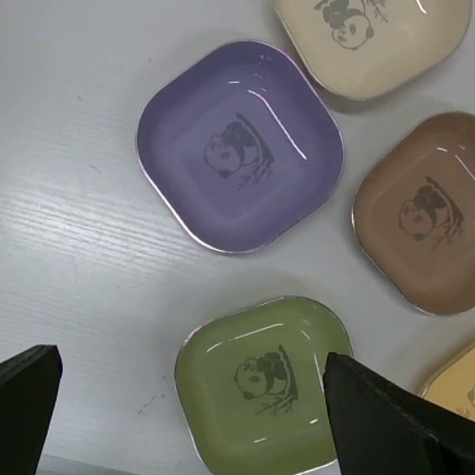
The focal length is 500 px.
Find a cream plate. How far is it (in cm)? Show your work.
Location: (361, 45)
Edge pixels: (298, 49), (454, 49)
Span in pixels = 454 - 298 = 156 px
Physical span ≈ 12.5 cm
Distance = focal length * physical span / span in pixels = 500 * 12.5 / 156 = 40.1 cm
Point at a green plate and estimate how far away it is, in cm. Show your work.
Location: (249, 370)
Edge pixels: (245, 311), (299, 473)
Span in pixels = sqrt((299 - 245)^2 + (473 - 311)^2) = 171 px
Physical span ≈ 14.0 cm
Distance = focal length * physical span / span in pixels = 500 * 14.0 / 171 = 40.9 cm
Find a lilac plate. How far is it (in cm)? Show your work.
Location: (240, 142)
Edge pixels: (186, 72), (296, 222)
Span in pixels = sqrt((296 - 186)^2 + (222 - 72)^2) = 186 px
Physical span ≈ 14.6 cm
Distance = focal length * physical span / span in pixels = 500 * 14.6 / 186 = 39.2 cm
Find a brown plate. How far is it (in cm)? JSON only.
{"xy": [450, 211], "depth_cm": 42.4}
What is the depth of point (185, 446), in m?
0.42
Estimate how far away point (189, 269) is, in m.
0.41
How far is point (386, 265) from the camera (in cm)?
41.8
